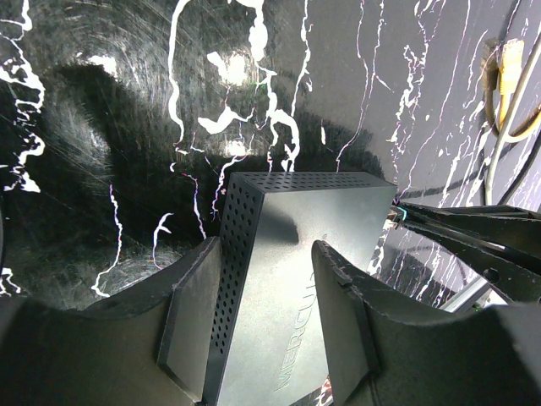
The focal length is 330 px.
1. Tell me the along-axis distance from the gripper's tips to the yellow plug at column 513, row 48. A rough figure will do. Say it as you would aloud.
Seventeen centimetres
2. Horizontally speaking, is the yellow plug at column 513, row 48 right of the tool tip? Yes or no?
Yes
